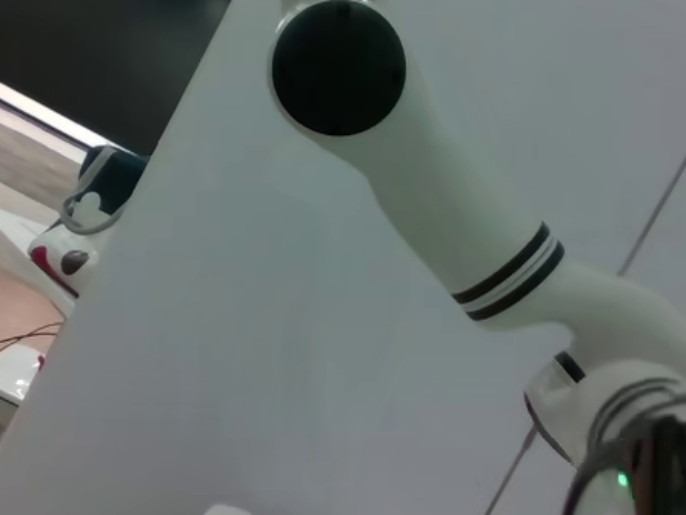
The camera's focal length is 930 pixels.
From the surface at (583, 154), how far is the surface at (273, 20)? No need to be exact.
253 mm

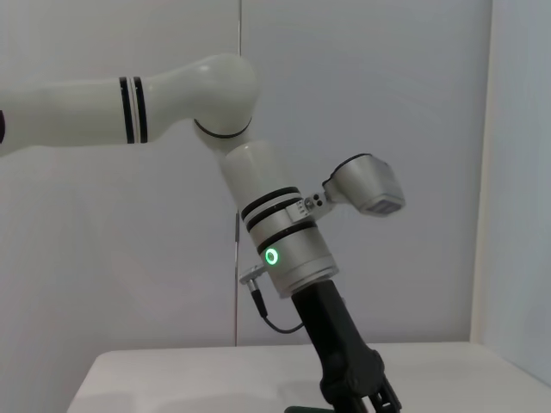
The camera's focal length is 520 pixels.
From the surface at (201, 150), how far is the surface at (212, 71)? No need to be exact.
295 mm

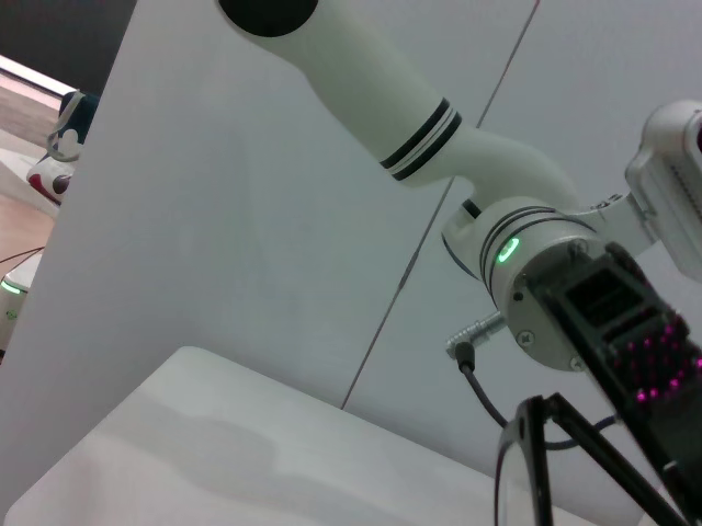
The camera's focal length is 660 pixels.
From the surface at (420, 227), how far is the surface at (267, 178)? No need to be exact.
165 mm

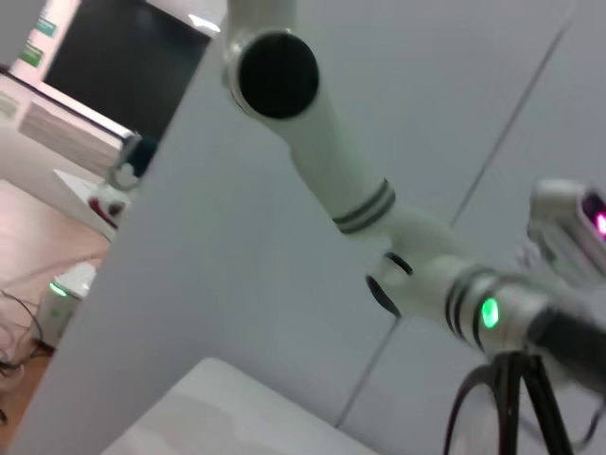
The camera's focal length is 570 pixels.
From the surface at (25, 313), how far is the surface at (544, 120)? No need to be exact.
1717 mm

